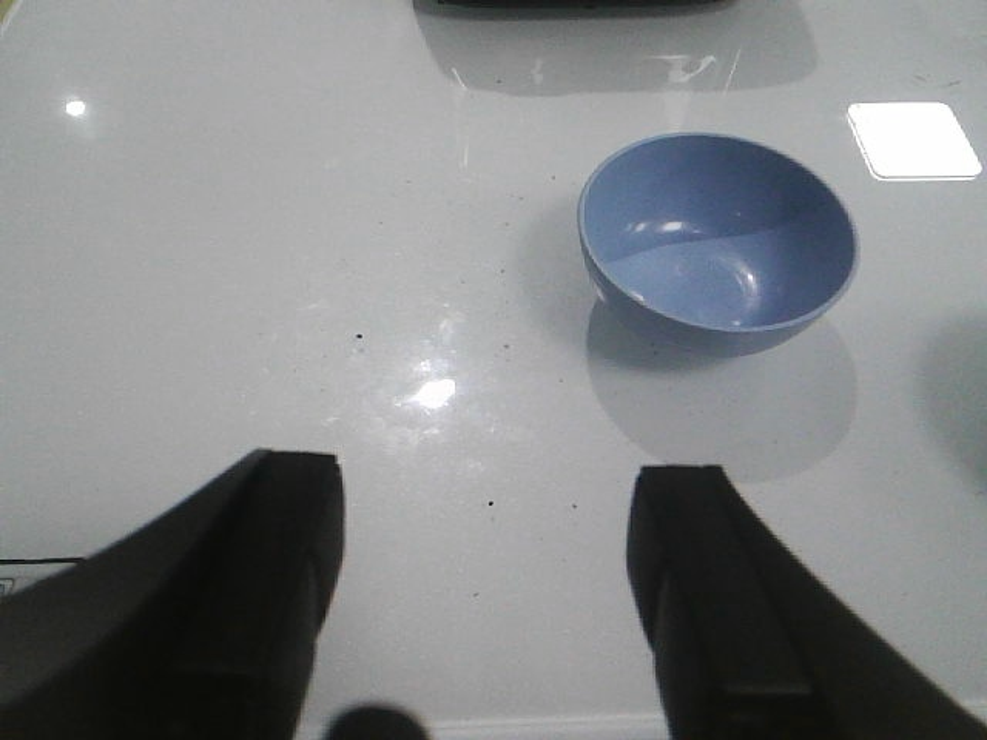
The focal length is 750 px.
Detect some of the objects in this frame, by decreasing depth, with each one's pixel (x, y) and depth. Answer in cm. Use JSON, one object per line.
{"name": "white square tag", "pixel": [901, 141], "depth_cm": 49.1}
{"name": "blue bowl", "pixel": [711, 244], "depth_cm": 43.1}

